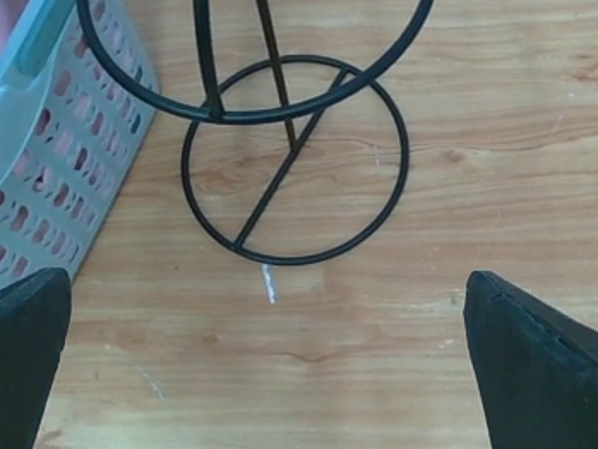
the point at (508, 400) distance from viewpoint (cm):
12
real distance the point at (508, 400) to the point at (182, 74) (cm):
38
d(the point at (115, 0), the point at (472, 52)) (cm):
22
the point at (472, 52) distance from lens (cm):
43
